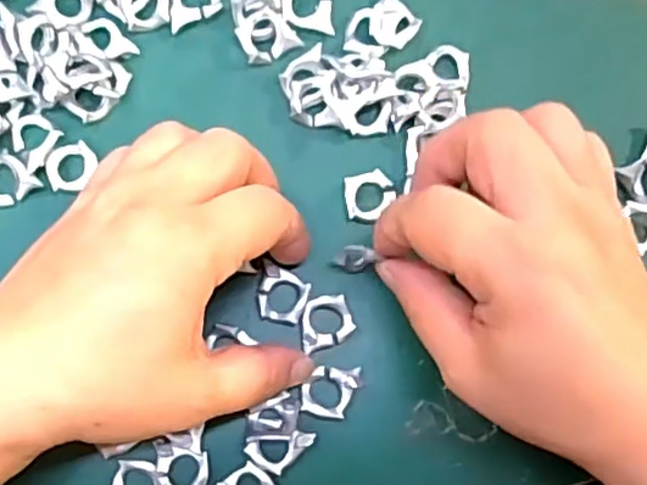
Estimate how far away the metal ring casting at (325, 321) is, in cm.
27.5
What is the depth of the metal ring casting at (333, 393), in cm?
27.3
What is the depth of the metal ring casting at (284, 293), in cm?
27.4
